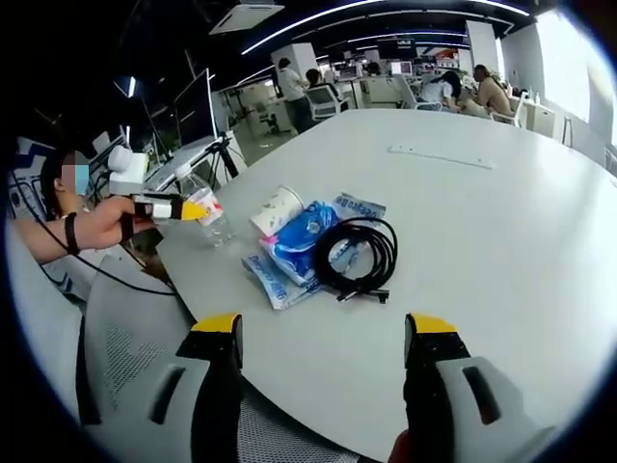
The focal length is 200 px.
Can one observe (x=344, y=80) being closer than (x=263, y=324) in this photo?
No

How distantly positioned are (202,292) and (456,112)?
275.1cm

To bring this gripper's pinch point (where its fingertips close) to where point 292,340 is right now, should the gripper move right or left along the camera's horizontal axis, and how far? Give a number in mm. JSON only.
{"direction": "left", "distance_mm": 40}

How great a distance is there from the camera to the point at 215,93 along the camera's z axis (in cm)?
396.2

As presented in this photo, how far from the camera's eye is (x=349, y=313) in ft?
0.703

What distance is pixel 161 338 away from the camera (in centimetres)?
20.6

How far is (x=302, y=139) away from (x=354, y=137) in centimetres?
23.1

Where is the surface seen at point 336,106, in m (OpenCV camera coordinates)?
(0.267, -1.673, 2.517)

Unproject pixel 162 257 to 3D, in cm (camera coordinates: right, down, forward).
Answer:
(-39.4, 8.1, 40.1)

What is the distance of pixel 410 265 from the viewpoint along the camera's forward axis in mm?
240

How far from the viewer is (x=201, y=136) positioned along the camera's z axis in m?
0.554

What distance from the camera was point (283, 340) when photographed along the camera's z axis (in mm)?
207

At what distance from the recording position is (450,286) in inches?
7.81

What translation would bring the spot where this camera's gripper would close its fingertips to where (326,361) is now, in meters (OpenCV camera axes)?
(-0.003, 0.086, 0.050)

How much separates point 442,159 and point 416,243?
0.297 metres

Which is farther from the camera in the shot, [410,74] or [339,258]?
[410,74]

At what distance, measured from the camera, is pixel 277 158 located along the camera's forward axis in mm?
663

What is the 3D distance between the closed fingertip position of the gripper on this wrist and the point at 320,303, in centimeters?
11.4

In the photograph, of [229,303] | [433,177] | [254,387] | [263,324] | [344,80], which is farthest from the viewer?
[344,80]

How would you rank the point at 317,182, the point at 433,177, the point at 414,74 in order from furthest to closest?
the point at 414,74 → the point at 317,182 → the point at 433,177

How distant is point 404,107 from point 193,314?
2737 mm

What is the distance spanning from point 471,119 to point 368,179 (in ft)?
2.436

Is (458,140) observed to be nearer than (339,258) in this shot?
No

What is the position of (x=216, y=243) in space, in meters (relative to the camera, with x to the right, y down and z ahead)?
(-0.199, 0.036, 0.362)

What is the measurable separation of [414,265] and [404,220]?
0.089 m

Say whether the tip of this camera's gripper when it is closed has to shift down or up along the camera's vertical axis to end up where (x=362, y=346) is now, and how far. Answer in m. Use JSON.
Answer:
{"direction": "down", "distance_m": 0.071}

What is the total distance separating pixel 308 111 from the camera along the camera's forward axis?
10.405 ft
